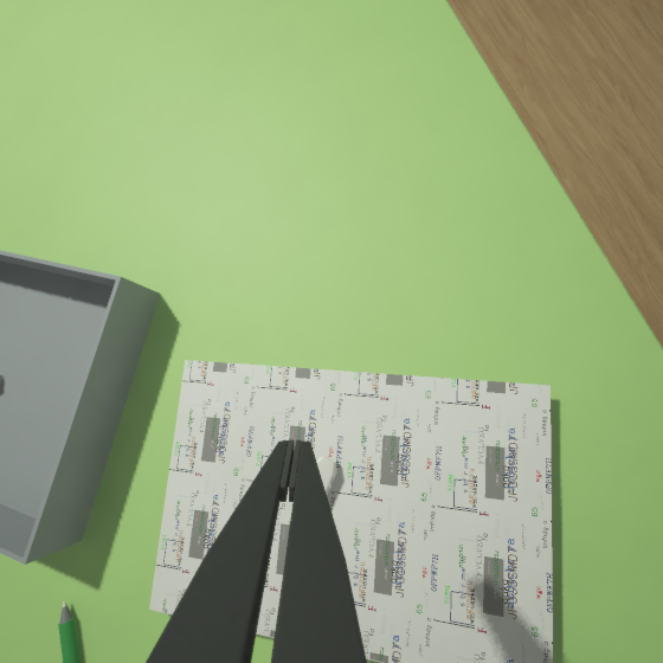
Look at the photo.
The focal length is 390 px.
Query: depth from camera for the point at (612, 538)
(in cm)
Result: Roughly 21.4 centimeters
Query: Give me the range from the camera to the book seen at (396, 500). (in cm)
Result: Roughly 22.7 centimeters
Query: the camera and the point at (650, 13) less than 43 centimeters apart?
Result: No
Query: Between the point at (495, 642) and the point at (23, 235), which is nearer the lens?
Result: The point at (495, 642)
Query: What's the camera depth reading for the point at (647, 487)? (in cm)
Result: Roughly 21.5 centimeters
Query: Depth reading at the point at (339, 432)? (in cm)
Result: Roughly 24.1 centimeters
